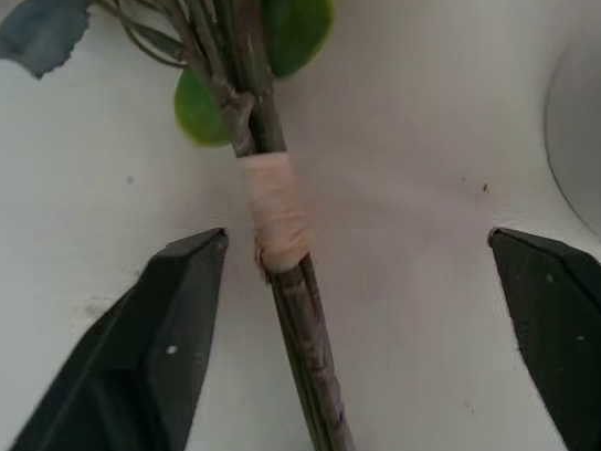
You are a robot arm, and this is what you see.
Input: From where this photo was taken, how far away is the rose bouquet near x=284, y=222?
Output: 100 millimeters
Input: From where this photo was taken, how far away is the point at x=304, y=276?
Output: 102 millimeters
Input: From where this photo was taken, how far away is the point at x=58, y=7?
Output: 109 millimeters
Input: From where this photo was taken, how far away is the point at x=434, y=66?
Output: 128 millimeters
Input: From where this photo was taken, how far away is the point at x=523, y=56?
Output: 130 millimeters
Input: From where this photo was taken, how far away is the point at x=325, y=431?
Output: 100 millimeters
